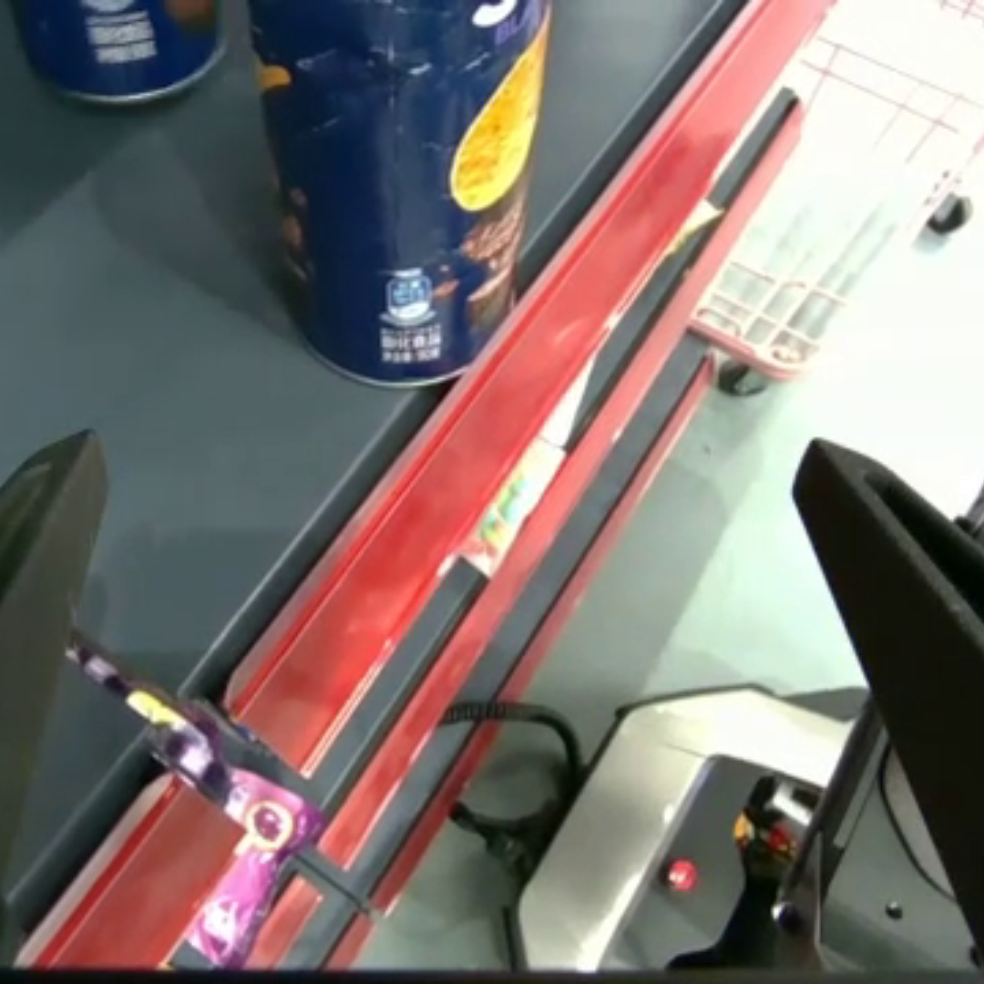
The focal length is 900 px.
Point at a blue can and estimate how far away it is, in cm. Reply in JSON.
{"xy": [400, 83], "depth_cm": 17.5}
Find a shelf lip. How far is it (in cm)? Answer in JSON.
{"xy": [356, 602], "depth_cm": 24.4}
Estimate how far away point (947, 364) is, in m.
1.374
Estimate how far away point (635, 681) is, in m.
1.160
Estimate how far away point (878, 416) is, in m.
1.334
